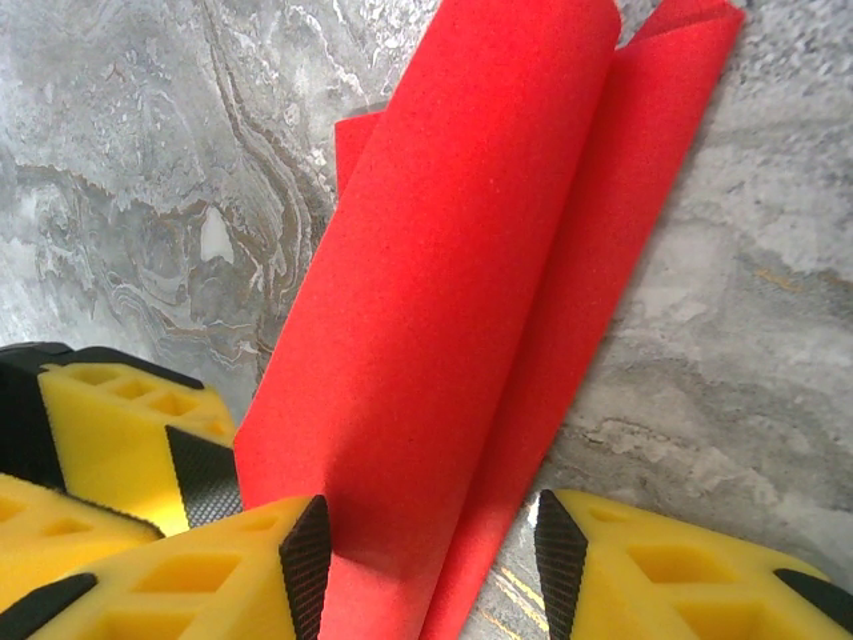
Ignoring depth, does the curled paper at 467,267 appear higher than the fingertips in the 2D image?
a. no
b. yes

b. yes

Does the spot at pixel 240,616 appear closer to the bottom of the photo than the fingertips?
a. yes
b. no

a. yes

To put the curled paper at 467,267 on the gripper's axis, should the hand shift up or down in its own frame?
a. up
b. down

a. up

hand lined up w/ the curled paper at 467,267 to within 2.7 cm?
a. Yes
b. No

b. No

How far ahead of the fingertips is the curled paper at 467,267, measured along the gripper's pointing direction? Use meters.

0.005 m

